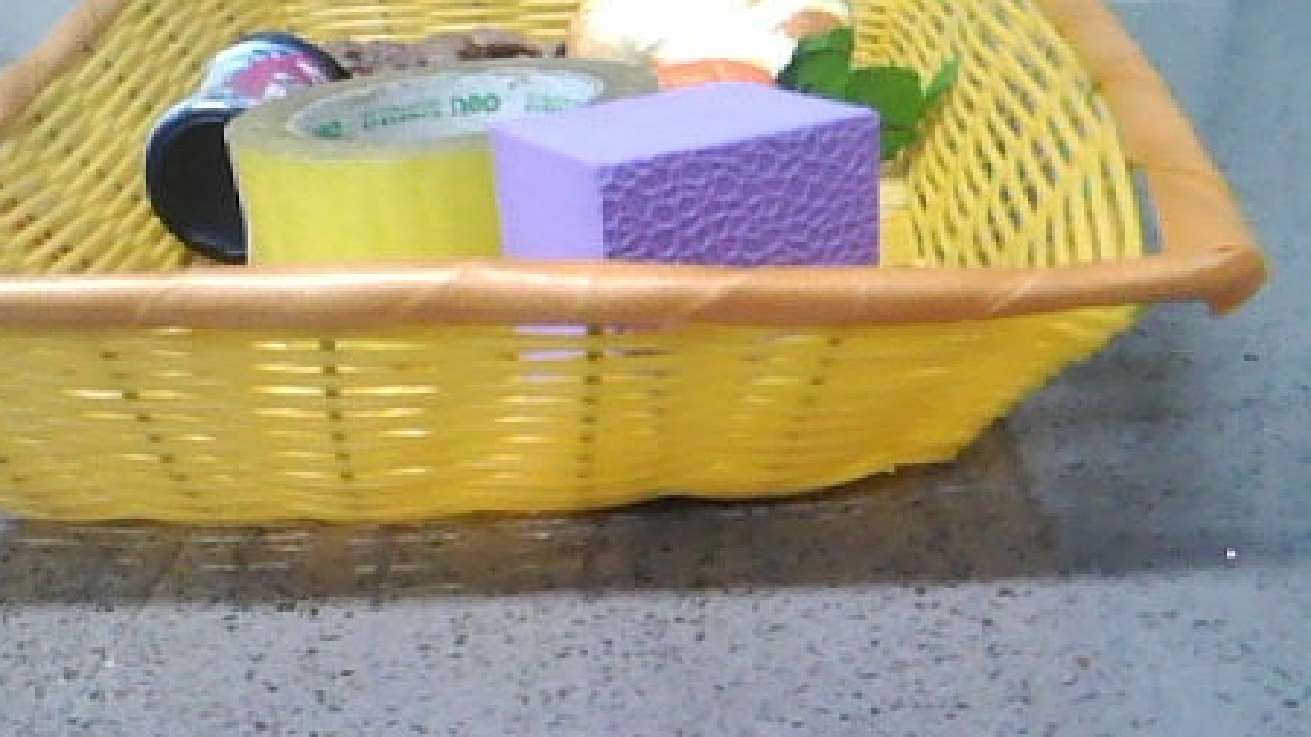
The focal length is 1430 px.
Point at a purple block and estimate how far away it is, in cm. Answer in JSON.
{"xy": [686, 182], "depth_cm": 26.4}
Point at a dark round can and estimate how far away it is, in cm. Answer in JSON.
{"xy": [199, 182], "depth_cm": 41.1}
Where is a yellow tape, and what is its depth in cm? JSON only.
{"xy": [383, 179], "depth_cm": 32.2}
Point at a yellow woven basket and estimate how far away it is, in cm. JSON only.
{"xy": [441, 400], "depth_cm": 26.3}
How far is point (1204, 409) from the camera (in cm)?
32.2
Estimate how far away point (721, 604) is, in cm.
26.9
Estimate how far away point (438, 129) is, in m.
0.404
